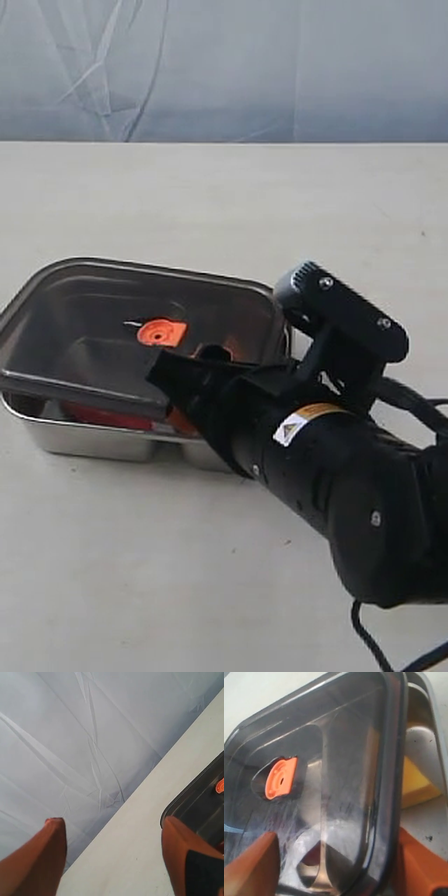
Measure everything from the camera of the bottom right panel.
### Would you need to slide right to line up with the yellow cheese at (415, 786)?
Yes.

### Estimate the straight-line distance from the gripper tips to the box at (447, 797). A rough figure will do.
Approximately 10 centimeters.

### Which horizontal and vertical shift centers the end effector on the dark translucent lid at (323, 762)? A rough figure will do.
1 centimeter left, then 3 centimeters up.

